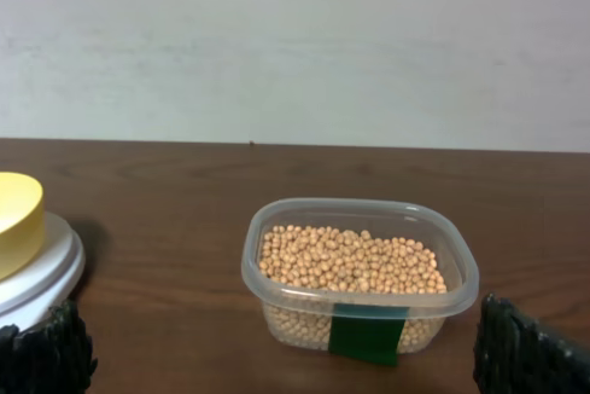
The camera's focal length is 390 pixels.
- Is the bowl at (x=392, y=320) less than 73 millimetres wide?
(A) No (B) Yes
- A
- Tell me which way the bowl at (x=392, y=320) should move sideways to be centred in the frame.
(A) left (B) right
- A
